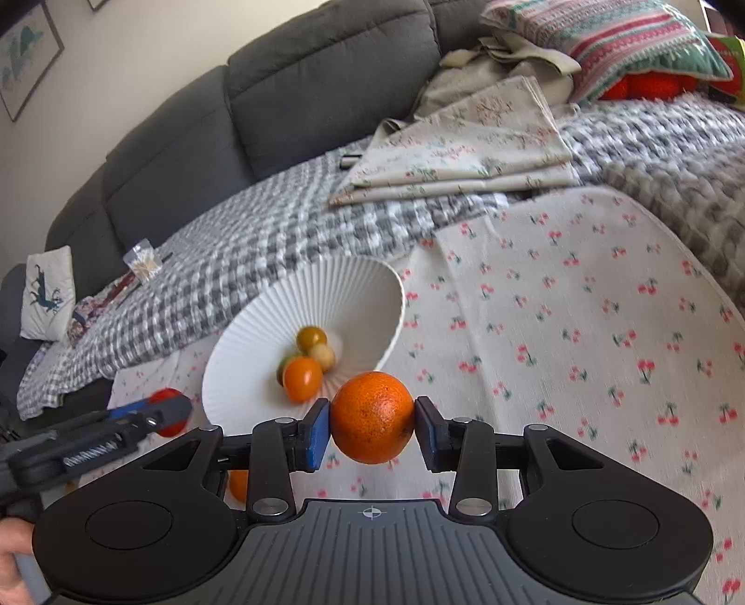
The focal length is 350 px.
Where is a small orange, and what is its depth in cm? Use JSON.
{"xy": [371, 417], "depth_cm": 12.1}
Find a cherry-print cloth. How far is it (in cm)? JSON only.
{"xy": [581, 326], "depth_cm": 22.4}
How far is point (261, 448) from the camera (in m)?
0.078
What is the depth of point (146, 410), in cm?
18.9
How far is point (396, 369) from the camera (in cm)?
28.4
